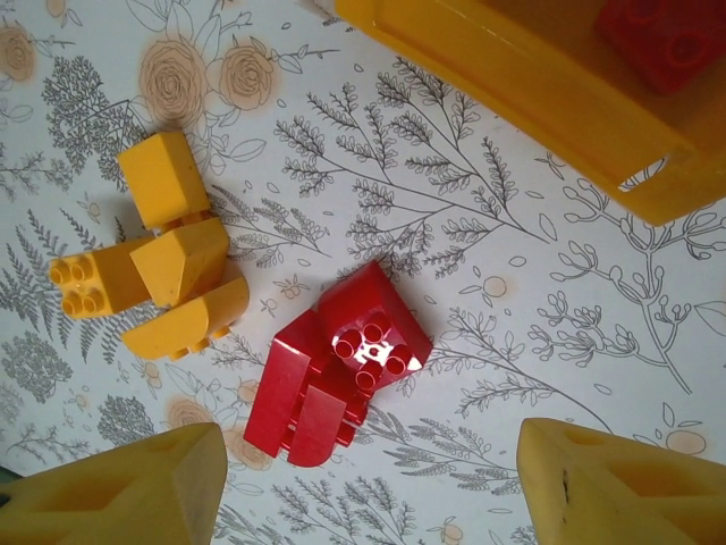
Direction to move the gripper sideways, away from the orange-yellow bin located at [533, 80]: left.
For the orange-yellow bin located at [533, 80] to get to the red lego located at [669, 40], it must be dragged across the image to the right.
